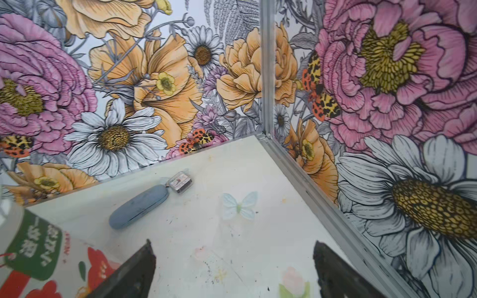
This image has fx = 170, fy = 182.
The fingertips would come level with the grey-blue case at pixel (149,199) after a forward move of 12.3 inches.
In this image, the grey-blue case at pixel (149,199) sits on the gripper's left.
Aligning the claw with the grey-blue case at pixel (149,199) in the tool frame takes 9.1 inches left and 8.7 inches down.
